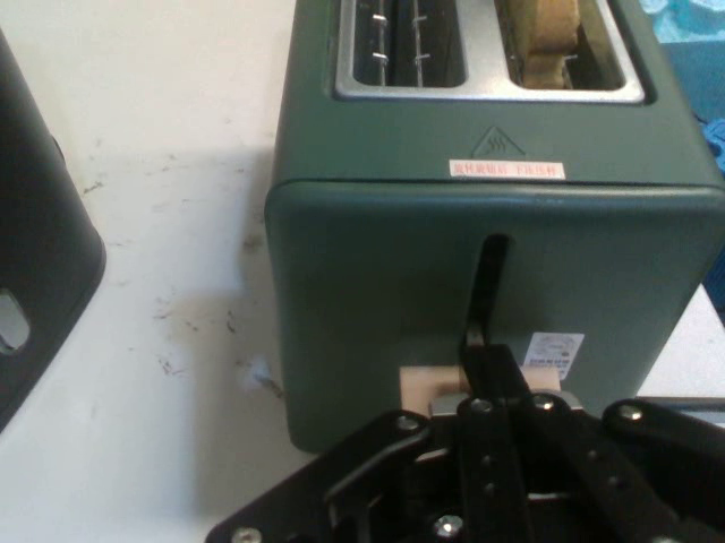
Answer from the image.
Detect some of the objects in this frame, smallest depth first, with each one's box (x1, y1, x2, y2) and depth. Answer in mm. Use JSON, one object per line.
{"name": "green toaster", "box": [265, 0, 725, 451], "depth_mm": 182}
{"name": "bread slice", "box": [506, 0, 580, 89], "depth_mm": 239}

